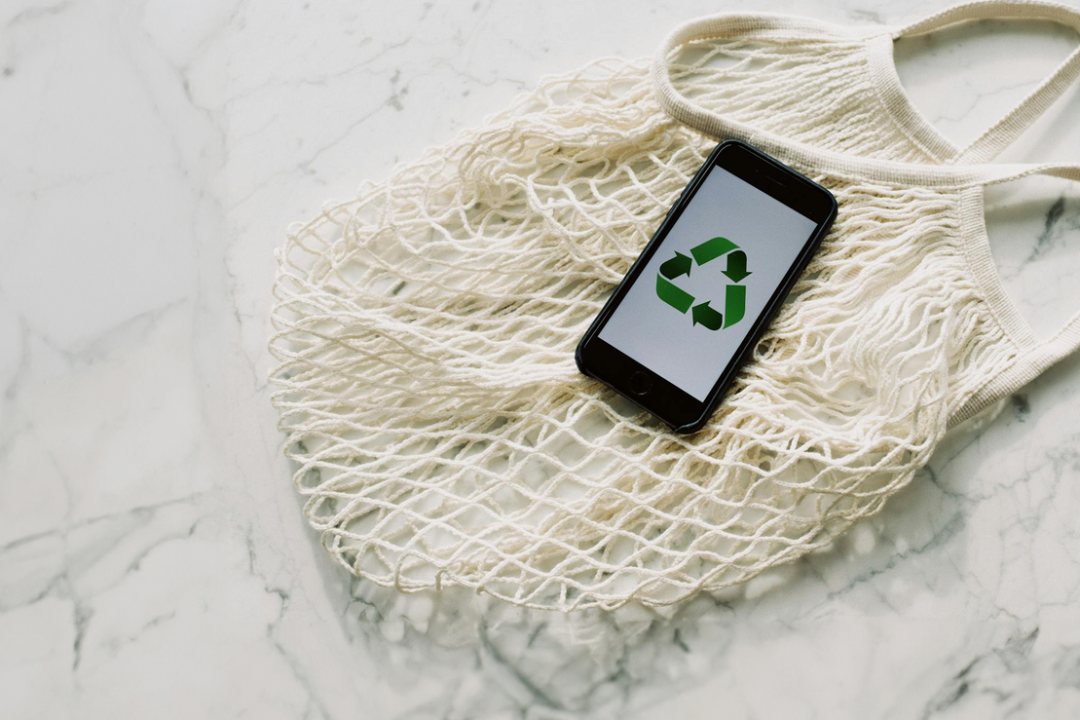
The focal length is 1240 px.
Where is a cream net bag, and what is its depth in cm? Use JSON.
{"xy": [540, 256], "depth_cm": 61.1}
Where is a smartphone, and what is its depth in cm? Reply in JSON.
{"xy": [707, 284], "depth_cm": 59.8}
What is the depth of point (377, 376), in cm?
59.2
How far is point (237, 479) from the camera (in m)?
0.613
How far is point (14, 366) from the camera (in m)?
0.623
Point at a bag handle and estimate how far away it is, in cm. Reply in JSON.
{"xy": [856, 162], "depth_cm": 60.9}
